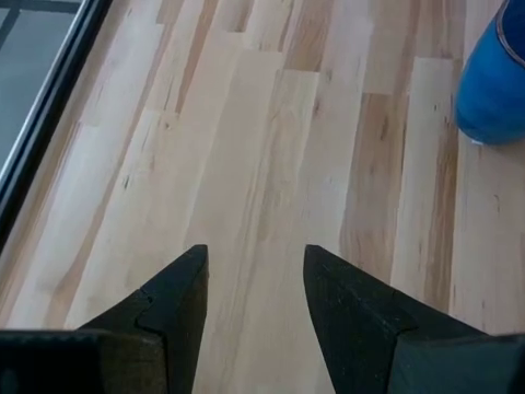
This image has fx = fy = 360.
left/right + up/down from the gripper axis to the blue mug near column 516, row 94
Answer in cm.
Move 18.5 cm to the right and 4.1 cm up.

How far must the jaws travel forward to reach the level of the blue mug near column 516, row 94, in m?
Roughly 0.152 m.

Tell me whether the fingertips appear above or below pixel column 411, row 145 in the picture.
In the picture, the fingertips are below pixel column 411, row 145.

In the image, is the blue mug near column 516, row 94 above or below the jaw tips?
The blue mug near column 516, row 94 appears above the jaw tips in the image.

